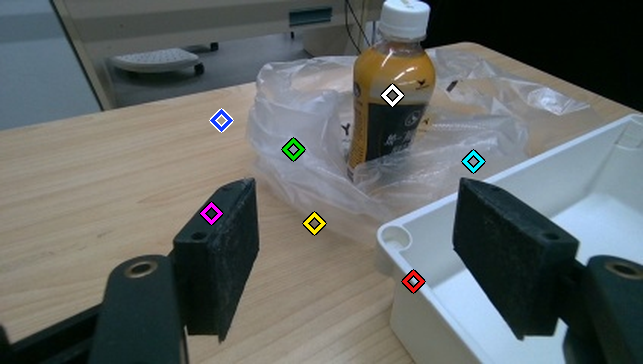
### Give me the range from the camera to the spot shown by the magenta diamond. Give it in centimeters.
7.9 cm

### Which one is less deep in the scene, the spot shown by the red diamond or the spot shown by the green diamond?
the spot shown by the red diamond

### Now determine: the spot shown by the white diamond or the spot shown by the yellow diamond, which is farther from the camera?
the spot shown by the yellow diamond

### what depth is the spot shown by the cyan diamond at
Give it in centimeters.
21.7 cm

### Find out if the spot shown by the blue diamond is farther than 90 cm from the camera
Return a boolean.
false

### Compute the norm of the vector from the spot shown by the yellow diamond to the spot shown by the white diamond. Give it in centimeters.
12.4 cm

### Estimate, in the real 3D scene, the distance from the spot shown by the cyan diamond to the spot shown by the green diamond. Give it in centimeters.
12.0 cm

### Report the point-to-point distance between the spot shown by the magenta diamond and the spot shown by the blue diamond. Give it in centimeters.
34.3 cm

